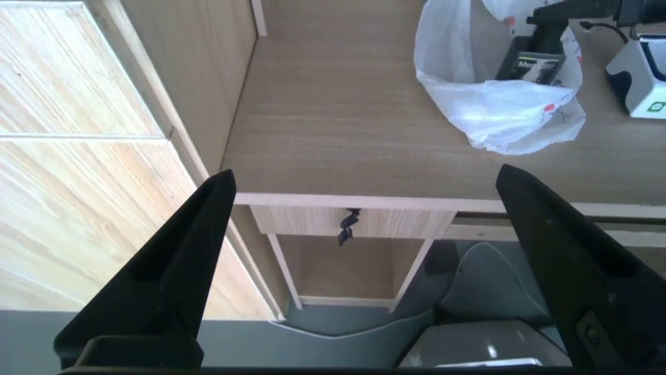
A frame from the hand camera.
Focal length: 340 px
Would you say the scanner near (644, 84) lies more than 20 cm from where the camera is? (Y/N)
Y.
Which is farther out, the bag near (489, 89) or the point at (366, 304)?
the point at (366, 304)
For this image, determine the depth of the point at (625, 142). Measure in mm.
Somewhere near 483 mm.
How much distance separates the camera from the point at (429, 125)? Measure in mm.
491 mm from the camera.
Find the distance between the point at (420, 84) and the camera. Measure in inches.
21.2 in or so.
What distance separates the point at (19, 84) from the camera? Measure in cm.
27.1 cm, roughly.
